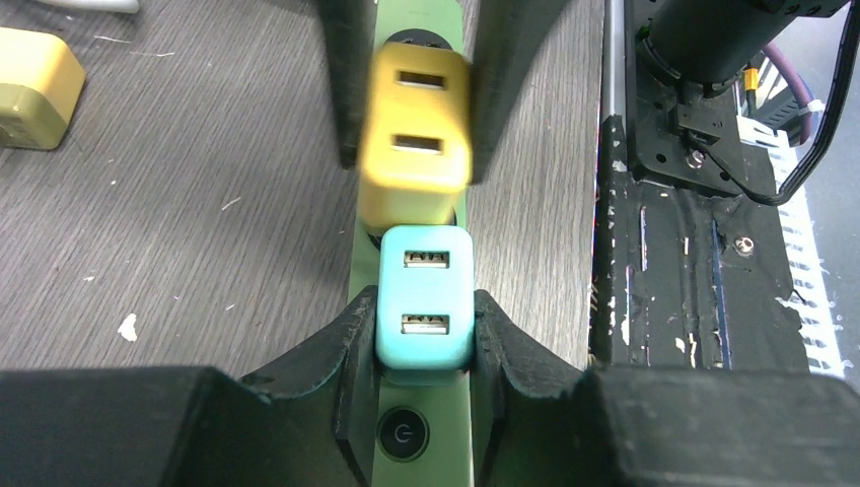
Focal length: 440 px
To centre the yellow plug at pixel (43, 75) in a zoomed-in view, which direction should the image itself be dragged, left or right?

Right.

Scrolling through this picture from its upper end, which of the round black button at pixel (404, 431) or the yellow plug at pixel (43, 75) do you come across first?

The yellow plug.

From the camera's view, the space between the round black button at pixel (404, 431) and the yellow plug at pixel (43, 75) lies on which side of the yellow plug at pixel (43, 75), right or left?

Right.

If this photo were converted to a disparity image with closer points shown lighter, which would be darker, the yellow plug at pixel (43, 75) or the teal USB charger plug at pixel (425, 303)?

The yellow plug.

